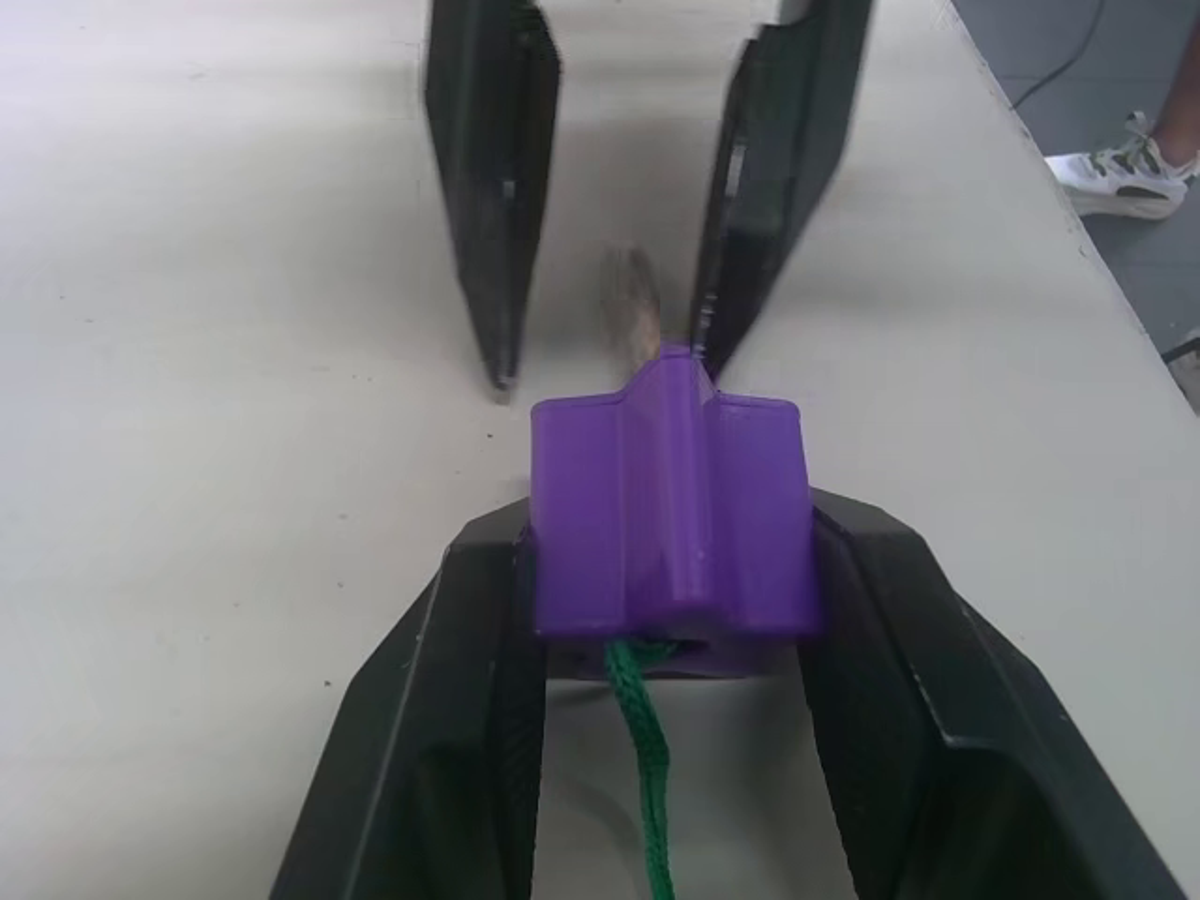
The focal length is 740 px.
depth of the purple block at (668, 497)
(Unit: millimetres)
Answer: Around 74 mm.
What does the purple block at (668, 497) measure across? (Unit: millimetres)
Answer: Around 31 mm.
